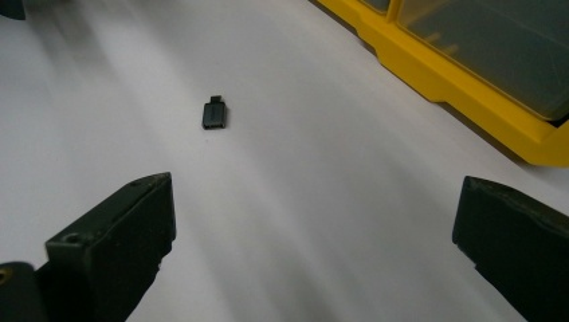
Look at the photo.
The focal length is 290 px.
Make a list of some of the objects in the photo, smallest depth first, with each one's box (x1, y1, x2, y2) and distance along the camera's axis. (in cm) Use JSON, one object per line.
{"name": "yellow plastic organizer case", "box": [317, 0, 569, 166], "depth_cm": 16.1}
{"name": "black USB adapter", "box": [203, 95, 227, 130], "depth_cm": 19.5}

